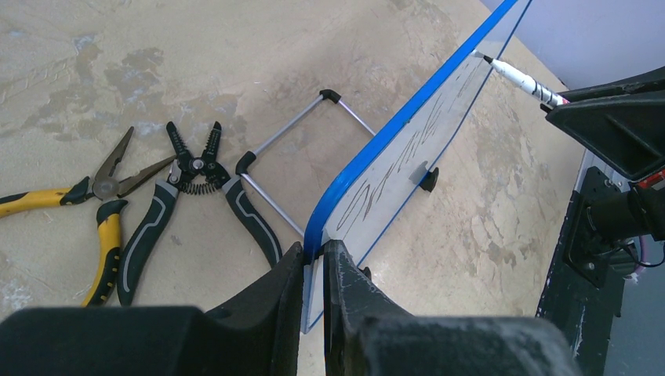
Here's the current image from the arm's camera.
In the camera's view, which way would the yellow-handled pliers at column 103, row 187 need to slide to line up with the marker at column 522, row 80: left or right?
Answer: right
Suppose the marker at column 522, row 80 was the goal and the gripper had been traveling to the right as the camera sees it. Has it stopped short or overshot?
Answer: stopped short
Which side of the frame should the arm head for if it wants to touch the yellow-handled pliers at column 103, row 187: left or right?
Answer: left
